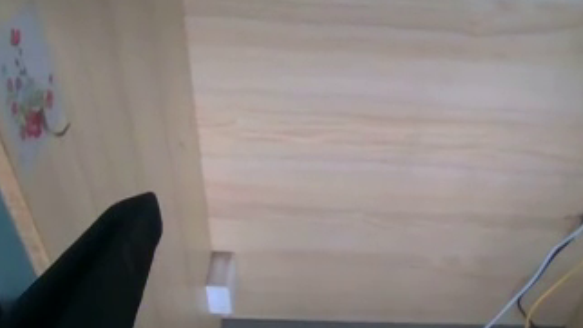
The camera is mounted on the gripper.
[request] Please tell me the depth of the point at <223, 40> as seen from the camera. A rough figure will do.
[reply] ~847 mm.
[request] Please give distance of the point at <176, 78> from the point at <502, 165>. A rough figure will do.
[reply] ~527 mm.
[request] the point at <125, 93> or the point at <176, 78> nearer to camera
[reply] The point at <125, 93>.
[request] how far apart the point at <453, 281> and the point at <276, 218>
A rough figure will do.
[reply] ~377 mm.
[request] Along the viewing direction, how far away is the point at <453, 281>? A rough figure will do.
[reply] ~1144 mm.
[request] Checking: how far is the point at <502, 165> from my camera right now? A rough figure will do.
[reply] ~968 mm.
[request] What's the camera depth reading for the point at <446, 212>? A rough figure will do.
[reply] ~1032 mm.
